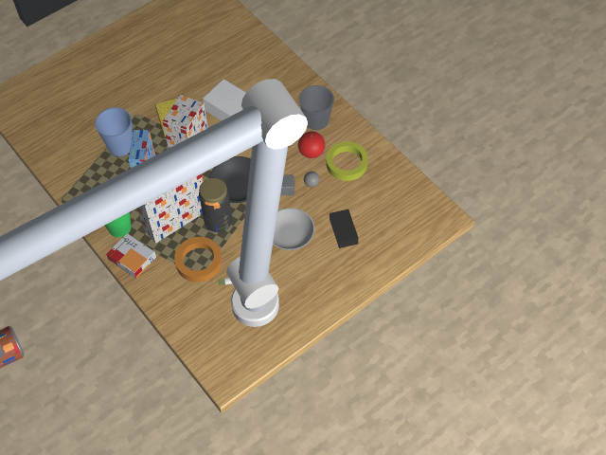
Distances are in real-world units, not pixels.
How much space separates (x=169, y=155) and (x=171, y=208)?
2.081 ft

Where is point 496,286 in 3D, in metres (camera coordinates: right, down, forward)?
(0.647, 0.198, 3.127)

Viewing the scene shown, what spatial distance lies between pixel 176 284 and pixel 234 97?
0.539m

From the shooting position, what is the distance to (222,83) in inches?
96.38

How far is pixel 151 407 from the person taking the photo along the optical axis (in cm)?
291.9

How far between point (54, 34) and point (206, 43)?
1405 millimetres

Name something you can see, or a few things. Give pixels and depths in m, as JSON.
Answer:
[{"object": "box", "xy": [131, 255], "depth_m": 2.202}]

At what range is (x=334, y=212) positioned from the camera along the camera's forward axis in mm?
2259

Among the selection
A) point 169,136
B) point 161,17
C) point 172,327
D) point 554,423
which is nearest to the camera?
point 172,327

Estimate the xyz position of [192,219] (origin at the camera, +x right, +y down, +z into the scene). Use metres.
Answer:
(-0.269, -0.020, 2.281)

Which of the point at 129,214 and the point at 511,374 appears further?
the point at 511,374

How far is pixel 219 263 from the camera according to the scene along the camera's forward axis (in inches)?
86.24

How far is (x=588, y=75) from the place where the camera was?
11.840 ft

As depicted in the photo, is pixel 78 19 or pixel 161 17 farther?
pixel 78 19

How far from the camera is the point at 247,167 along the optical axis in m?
2.346

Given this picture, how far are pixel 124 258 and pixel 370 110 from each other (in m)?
1.581

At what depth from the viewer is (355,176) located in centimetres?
233.2

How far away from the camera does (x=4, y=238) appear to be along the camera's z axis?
4.965ft
